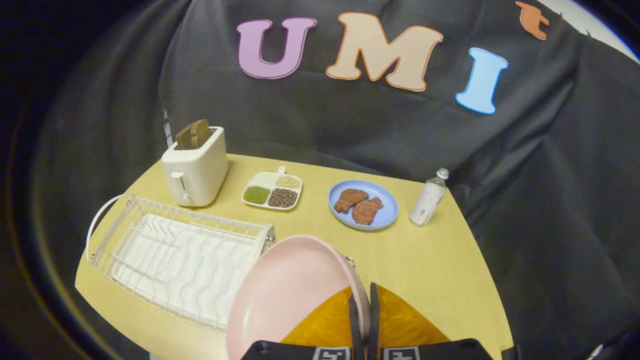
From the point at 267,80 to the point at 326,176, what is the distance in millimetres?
491

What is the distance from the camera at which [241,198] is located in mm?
633

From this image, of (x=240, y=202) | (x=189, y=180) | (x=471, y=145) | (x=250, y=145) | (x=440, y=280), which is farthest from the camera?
(x=250, y=145)

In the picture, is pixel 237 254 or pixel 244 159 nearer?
pixel 237 254

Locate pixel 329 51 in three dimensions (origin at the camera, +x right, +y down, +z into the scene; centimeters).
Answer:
(0.5, -52.1, 65.9)

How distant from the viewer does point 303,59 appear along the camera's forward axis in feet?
2.27

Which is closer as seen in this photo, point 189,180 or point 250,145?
point 189,180

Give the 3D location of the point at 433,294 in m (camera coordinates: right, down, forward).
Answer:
(0.252, 0.301, 0.395)

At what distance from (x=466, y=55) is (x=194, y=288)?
43.16 inches

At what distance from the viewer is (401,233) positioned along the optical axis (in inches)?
22.03

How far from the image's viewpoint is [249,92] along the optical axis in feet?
2.64

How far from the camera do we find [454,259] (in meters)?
0.48

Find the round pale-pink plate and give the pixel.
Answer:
[285, 291]

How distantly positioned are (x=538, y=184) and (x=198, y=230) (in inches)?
47.39

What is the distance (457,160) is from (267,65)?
862 mm

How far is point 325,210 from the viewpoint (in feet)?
2.03

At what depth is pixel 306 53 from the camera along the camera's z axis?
26.61 inches

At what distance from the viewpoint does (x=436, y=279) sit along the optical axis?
429 millimetres

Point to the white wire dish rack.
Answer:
(180, 258)
